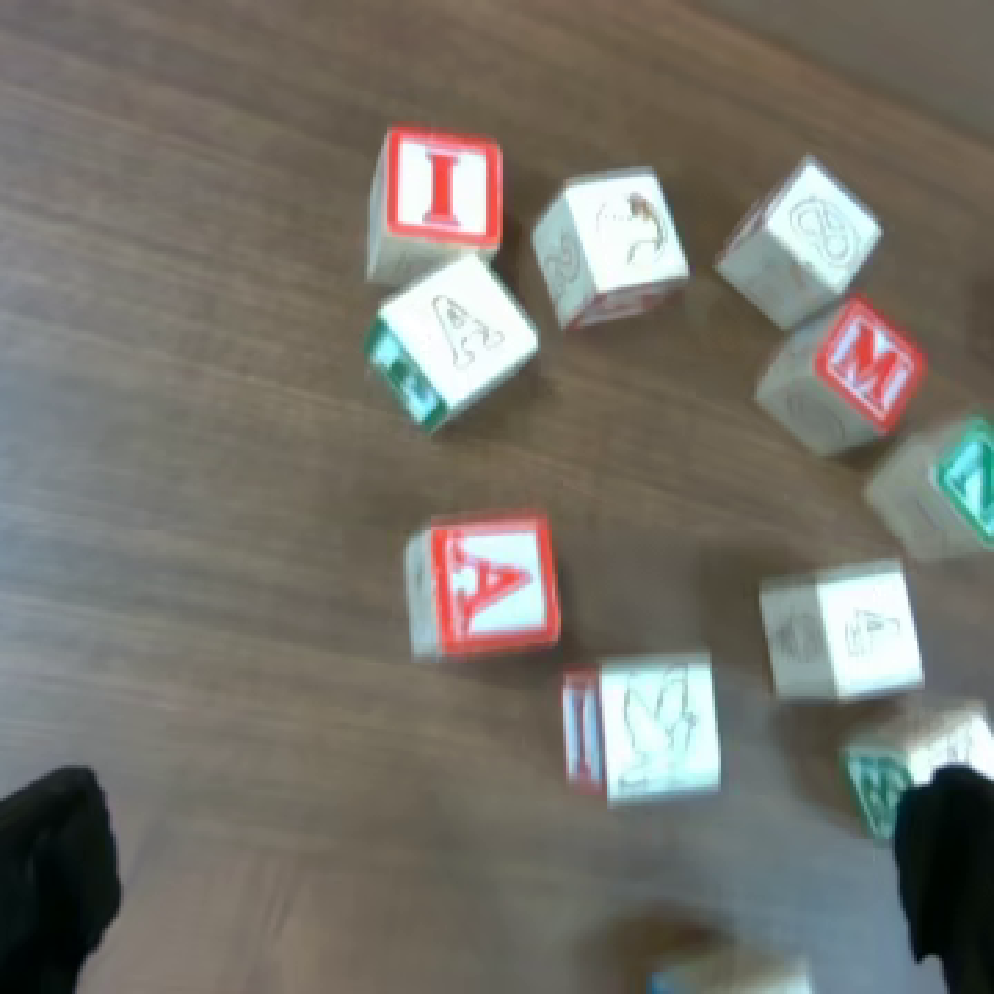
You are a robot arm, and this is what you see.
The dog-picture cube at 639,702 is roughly 37 millimetres across.
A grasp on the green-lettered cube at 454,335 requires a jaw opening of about 38 millimetres.
